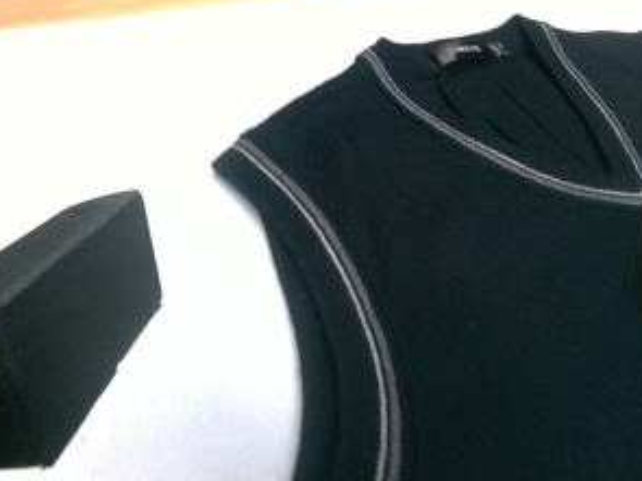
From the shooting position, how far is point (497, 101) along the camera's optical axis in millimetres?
294

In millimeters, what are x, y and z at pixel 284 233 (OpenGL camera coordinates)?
(-16, 3, -215)

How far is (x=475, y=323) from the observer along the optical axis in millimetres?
194

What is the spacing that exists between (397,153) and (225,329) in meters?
0.133

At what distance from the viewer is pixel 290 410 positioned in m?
0.169

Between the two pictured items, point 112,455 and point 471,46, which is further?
point 471,46

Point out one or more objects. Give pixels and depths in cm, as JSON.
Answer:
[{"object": "piped armhole", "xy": [342, 292], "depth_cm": 20.0}]

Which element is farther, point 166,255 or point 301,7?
point 301,7

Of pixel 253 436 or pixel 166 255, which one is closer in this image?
pixel 253 436

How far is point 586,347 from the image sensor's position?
0.623 ft

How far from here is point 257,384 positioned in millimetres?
174

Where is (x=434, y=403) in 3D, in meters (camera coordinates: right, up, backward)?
(0.042, -0.061, -0.172)

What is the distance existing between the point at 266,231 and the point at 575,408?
0.147 m

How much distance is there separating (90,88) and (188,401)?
0.641 feet

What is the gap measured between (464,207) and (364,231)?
0.056 m

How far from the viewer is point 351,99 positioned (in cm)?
28.2

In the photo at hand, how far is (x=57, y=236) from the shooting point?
0.073 meters

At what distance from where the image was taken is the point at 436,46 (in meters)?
0.333
